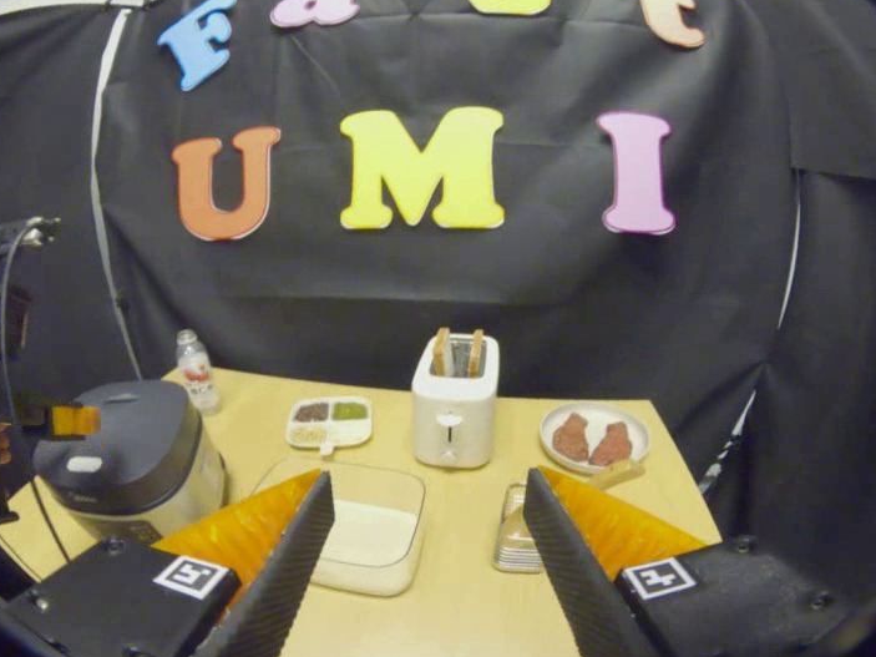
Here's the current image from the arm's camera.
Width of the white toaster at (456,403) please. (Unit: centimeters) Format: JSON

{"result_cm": 12.2}

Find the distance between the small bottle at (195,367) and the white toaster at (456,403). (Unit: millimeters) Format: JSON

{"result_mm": 513}

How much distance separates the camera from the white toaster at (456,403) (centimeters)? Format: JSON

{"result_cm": 57.5}

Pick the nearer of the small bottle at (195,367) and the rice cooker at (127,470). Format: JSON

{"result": "rice cooker"}

